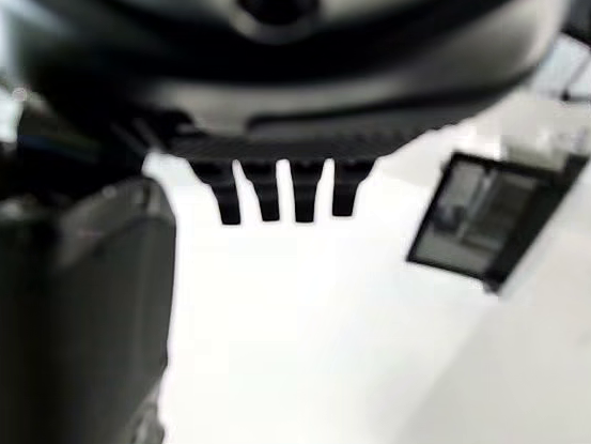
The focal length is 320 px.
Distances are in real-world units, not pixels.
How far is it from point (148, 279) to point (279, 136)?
45 mm

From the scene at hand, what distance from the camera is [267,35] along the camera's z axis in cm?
5.2

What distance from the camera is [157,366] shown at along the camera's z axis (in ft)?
0.293

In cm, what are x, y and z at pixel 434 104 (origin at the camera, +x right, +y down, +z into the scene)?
(2.5, -2.1, 6.0)

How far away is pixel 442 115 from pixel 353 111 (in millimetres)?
17

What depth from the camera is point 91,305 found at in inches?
2.33

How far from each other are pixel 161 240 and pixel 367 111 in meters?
0.055

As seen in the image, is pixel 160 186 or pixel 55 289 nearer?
pixel 55 289

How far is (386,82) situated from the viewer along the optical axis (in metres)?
0.055

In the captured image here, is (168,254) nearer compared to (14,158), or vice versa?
(14,158)

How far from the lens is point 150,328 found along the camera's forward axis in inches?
3.20

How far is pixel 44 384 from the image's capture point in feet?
0.185

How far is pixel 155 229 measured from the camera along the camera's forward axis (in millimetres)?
74

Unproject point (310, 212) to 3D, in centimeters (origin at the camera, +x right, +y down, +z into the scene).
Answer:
(0.8, -0.5, 16.3)

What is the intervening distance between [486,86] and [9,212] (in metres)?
0.079

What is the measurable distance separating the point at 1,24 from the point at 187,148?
34 mm

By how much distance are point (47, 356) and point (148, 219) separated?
3.0 cm

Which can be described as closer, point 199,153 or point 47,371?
point 47,371

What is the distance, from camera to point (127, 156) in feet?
0.217

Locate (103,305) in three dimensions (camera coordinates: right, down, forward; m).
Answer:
(-0.037, 0.016, 0.062)

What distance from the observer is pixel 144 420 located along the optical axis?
85 millimetres
